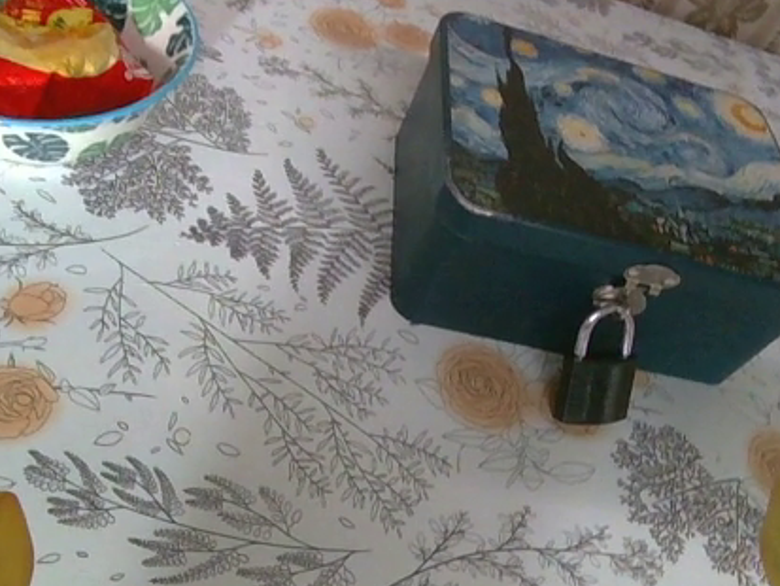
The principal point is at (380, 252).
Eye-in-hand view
### With x right, y down, z forward as the camera axes, give the position of the padlock relative to the gripper's fingertips in cm.
8.3, 1.7, 19.8

